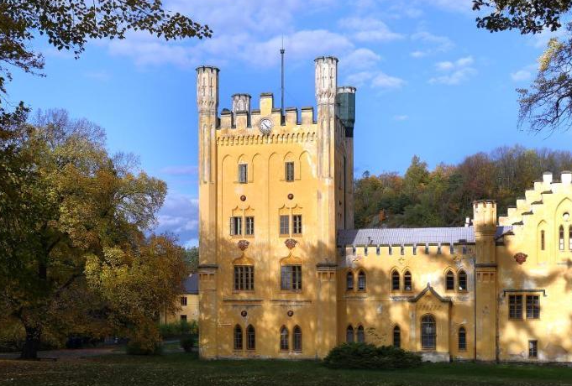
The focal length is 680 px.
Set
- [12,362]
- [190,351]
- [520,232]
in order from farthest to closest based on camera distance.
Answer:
[190,351] → [520,232] → [12,362]

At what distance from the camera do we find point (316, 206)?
38865mm

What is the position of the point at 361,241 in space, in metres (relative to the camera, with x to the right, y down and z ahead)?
(4.36, 2.84, 39.56)

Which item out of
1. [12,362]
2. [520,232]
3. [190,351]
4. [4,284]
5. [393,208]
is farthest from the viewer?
[393,208]

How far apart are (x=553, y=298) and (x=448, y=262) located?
18.5 ft

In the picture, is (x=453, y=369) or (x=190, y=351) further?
(x=190, y=351)

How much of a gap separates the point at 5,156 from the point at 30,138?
2367 cm

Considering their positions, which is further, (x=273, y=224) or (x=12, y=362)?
(x=273, y=224)

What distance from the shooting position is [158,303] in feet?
121

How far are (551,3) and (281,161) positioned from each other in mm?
30013

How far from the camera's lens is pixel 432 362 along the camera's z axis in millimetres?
36106

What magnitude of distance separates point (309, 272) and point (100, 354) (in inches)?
589

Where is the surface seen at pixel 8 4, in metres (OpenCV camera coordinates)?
(-4.21, -2.85, 10.37)

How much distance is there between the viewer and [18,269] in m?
8.48

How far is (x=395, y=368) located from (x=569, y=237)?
1152 cm

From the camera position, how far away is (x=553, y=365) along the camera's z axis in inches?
1376

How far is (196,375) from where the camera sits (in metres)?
25.1

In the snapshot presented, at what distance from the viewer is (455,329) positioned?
36.9 meters

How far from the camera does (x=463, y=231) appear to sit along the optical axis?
39.1 meters

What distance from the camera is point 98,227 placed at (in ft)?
118

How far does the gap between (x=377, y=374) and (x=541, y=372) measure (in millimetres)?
8868

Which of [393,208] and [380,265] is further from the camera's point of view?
[393,208]

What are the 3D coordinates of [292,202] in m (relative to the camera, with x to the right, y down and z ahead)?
(0.36, 0.59, 39.23)
